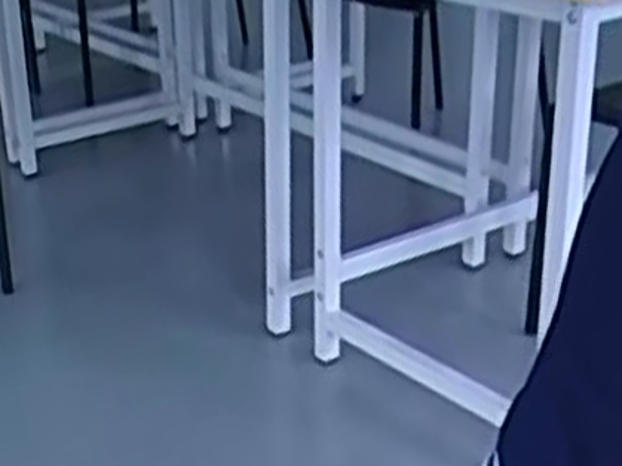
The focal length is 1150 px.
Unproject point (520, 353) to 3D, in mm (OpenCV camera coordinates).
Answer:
(374, 218, 2120)

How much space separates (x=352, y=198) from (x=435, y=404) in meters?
0.379

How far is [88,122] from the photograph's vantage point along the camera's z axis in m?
2.419

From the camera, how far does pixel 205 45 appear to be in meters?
2.837

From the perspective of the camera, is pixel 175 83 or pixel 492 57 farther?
pixel 175 83

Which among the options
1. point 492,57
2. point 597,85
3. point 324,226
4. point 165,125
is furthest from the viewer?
point 165,125

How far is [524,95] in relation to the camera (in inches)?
81.84

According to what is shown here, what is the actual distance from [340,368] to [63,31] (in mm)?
1314

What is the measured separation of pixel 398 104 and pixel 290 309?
0.906m

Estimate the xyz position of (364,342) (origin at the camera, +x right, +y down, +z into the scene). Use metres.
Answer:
(0.085, 0.175, 1.869)

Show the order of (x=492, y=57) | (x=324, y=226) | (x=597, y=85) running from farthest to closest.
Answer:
(x=492, y=57) > (x=324, y=226) > (x=597, y=85)

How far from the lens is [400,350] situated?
75.75 inches

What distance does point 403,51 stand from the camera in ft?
8.500

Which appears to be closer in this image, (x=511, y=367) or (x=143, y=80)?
(x=511, y=367)

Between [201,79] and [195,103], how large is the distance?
0.194 feet

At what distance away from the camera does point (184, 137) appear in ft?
8.575

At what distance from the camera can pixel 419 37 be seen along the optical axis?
2.574m

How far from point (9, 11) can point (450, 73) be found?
1045 millimetres

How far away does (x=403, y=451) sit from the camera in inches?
73.74

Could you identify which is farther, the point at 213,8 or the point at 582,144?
the point at 213,8

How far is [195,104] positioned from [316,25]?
1021 millimetres

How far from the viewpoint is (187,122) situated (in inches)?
103.64

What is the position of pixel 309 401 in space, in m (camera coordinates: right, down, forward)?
(-0.003, 0.265, 1.820)
